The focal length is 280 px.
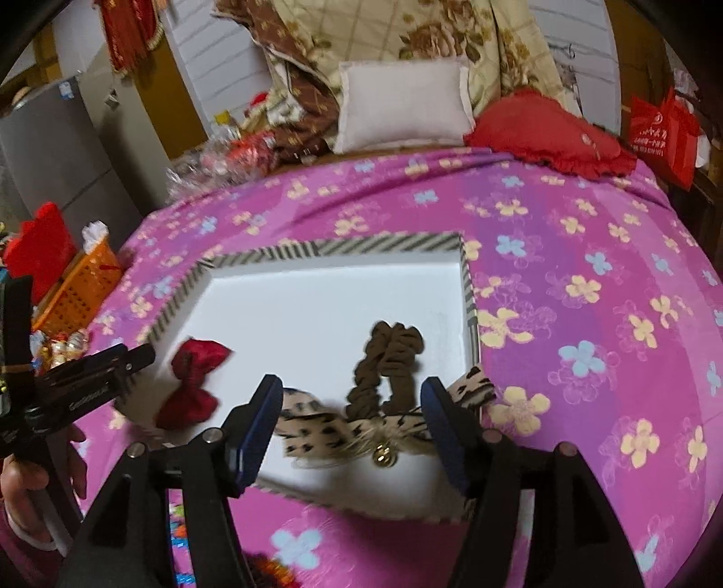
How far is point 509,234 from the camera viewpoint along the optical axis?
0.865ft

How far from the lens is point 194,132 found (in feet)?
3.115

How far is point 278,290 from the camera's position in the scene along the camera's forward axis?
11.42 inches

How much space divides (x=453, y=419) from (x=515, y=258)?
0.221 metres

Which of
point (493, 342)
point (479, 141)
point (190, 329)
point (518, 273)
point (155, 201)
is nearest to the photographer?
point (493, 342)

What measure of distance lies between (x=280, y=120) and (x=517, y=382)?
0.894 meters

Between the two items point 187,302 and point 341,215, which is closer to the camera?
point 187,302

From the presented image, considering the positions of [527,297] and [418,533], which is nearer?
[418,533]

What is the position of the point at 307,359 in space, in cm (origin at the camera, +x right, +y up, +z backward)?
(-3.4, -4.1, -22.2)

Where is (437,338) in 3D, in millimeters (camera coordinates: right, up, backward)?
(68, -22, -204)

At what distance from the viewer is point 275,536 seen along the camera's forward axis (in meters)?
0.131

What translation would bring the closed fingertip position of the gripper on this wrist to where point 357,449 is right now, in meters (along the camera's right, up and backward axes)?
(0.004, -0.046, -0.018)

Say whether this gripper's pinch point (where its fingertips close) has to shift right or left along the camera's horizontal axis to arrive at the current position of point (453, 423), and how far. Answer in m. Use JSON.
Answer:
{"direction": "right", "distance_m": 0.034}

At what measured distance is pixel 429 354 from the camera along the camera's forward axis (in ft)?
0.645

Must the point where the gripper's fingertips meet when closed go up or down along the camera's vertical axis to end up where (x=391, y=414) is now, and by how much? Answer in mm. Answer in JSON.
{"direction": "down", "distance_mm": 26}

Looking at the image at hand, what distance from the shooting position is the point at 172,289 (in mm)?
370

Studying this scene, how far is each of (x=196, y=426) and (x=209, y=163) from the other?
92.8 cm

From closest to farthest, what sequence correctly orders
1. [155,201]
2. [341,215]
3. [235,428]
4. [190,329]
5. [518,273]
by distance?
[235,428], [518,273], [190,329], [341,215], [155,201]

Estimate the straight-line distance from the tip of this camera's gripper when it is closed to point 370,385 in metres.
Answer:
0.051

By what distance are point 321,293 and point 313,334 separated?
0.159 ft

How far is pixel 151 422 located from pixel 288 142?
77.4cm

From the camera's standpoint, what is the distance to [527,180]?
33.6 cm

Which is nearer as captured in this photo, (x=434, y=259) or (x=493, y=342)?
(x=493, y=342)

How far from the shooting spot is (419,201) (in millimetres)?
350

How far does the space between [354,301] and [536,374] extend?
166 mm

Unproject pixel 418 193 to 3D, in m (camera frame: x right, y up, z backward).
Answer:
(0.100, 0.166, -0.365)

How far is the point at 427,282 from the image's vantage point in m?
0.243
